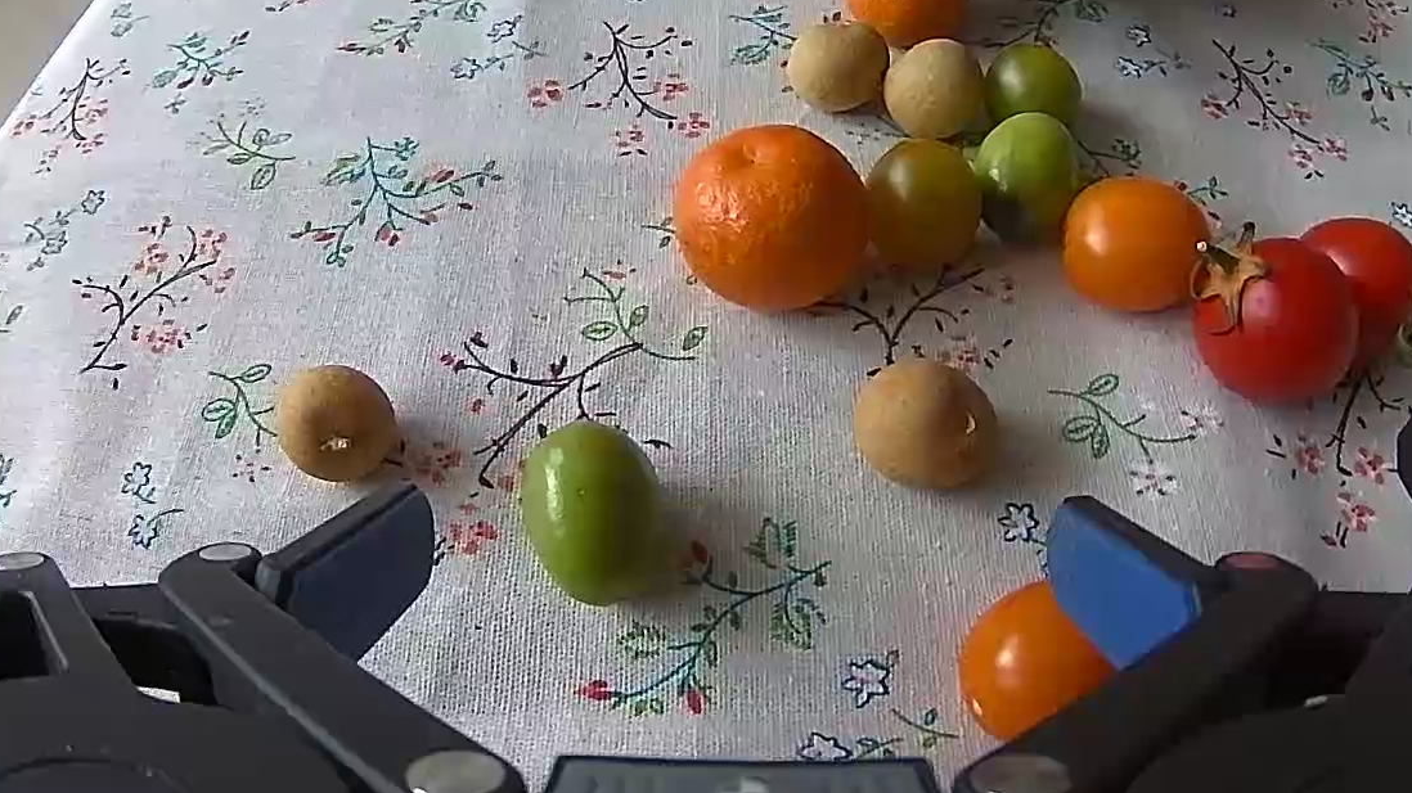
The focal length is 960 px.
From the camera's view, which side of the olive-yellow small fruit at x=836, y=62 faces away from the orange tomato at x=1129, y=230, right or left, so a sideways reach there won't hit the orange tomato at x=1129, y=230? left
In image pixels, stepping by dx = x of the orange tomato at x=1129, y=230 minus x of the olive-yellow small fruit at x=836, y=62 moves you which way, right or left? right
